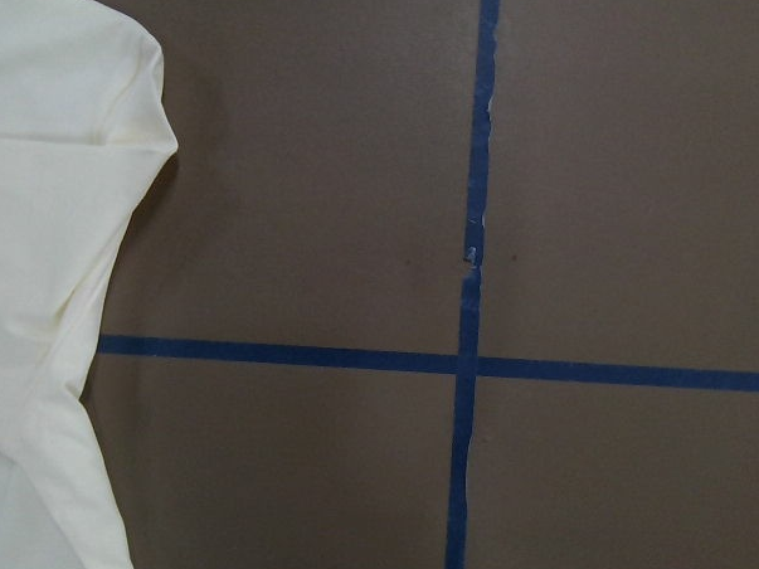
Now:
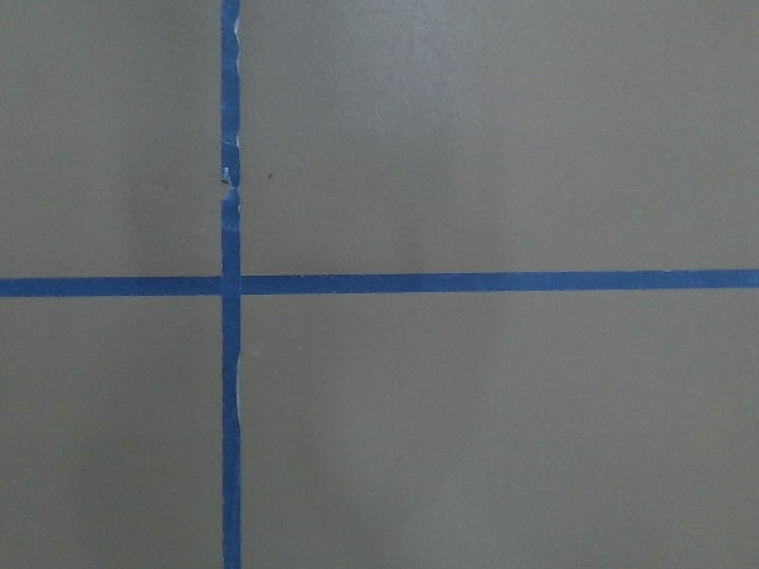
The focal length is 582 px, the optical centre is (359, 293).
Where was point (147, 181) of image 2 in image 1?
[390, 255]
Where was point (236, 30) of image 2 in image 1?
[489, 109]
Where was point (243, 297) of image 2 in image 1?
[477, 378]
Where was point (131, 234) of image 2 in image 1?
[370, 307]
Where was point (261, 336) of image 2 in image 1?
[494, 420]
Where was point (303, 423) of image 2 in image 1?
[532, 512]
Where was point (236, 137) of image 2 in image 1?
[481, 217]
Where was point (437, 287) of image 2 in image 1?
[678, 383]
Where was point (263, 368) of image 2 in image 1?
[494, 452]
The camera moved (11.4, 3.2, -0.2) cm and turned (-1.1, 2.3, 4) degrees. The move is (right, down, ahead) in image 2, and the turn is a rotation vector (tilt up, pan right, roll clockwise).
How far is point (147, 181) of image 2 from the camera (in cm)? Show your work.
In image 1: (390, 255)
Lens distortion: small
Corrected for the turn = (390, 255) rotated by (1.1, -2.3, -4) degrees = (364, 243)
Shift in x = 364 − 147 = 217 px
Pixels from centre = 364 − 359 = 5 px
Depth = (focal length × move right − pixels from centre × move ahead) ÷ shift = (582 × 11.4 − 5 × (-0.2)) ÷ 217 = (6634.8 − (-1)) ÷ 217 = 6635.8 ÷ 217 = 30.6 cm
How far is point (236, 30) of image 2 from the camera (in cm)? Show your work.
In image 1: (489, 109)
Lens distortion: small
Corrected for the turn = (489, 109) rotated by (1.1, -2.3, -4) degrees = (452, 90)
Shift in x = 452 − 236 = 216 px
Pixels from centre = 452 − 359 = 93 px
Depth = (focal length × move right − pixels from centre × move ahead) ÷ shift = (582 × 11.4 − 93 × (-0.2)) ÷ 216 = (6634.8 − (-18.6)) ÷ 216 = 6653.4 ÷ 216 = 30.8 cm
